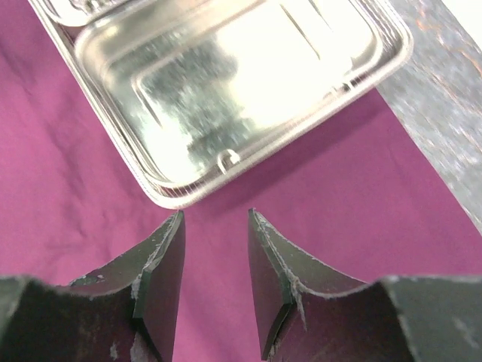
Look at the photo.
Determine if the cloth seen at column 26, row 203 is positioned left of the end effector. Yes.
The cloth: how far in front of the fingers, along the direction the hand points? 9 cm.
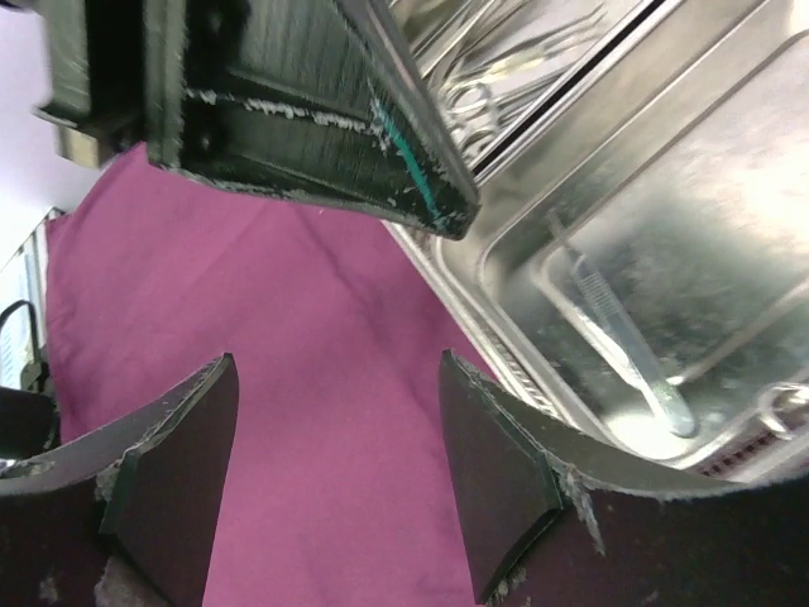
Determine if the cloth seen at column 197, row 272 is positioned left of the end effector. Yes.
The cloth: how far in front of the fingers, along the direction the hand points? 24 cm.
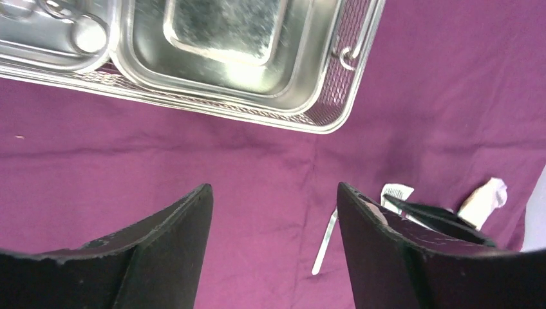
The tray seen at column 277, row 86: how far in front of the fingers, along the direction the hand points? 14 cm.
